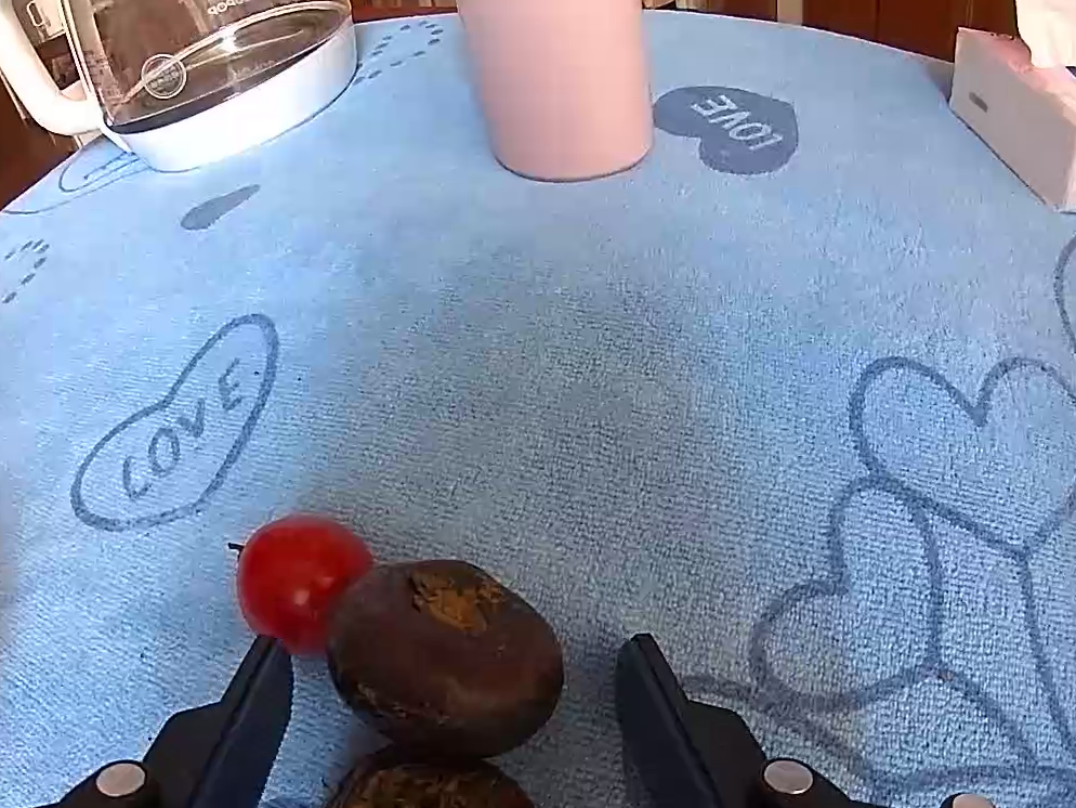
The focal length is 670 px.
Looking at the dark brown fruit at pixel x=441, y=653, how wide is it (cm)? Roughly 4.0 centimetres.
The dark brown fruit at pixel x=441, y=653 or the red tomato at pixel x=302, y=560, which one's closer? The dark brown fruit is closer.
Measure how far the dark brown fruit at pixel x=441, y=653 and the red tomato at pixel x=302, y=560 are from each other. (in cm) It's about 3.8 centimetres.
